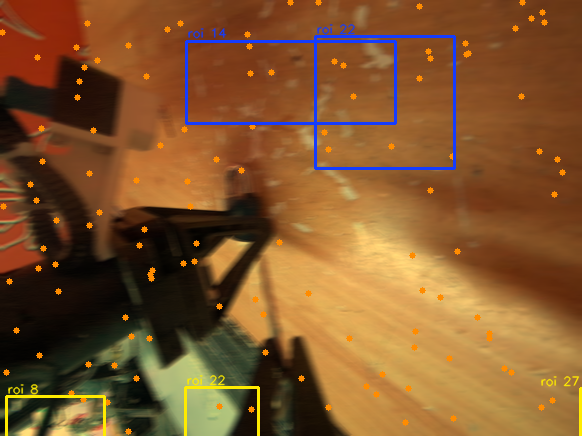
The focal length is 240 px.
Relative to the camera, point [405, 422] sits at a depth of 15.1 centimeters.
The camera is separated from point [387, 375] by 15.3 centimeters.
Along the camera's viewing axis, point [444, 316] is 12.3 centimeters out.
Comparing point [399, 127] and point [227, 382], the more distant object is point [227, 382].
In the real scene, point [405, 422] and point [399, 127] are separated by 15.9 centimeters, point to point.
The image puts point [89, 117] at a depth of 11.5 centimeters.
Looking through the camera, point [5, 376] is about 9.8 centimeters away.
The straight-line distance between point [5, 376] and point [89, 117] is 11.1 centimeters.
